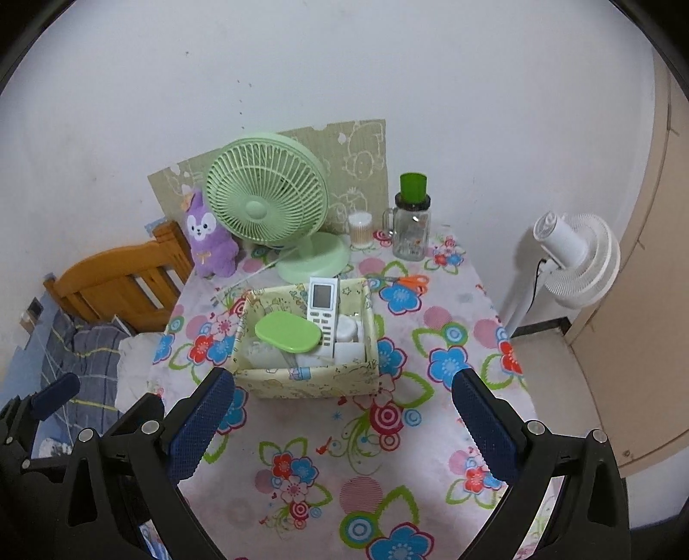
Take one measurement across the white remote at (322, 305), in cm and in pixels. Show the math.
True span ≈ 12.3 cm
Edge pixels: (319, 356), (324, 277)
Apparent span = √((324 − 319)² + (356 − 277)²) = 79 px
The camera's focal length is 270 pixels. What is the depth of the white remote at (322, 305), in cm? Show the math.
Distance = focal length × true span ÷ apparent span = 270 × 12.3 ÷ 79 = 42.0 cm
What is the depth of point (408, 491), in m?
0.274
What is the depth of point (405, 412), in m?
0.356
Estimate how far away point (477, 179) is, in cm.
57.5
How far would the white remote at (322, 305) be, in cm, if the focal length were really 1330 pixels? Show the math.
Distance = focal length × true span ÷ apparent span = 1330 × 12.3 ÷ 79 = 207.1 cm
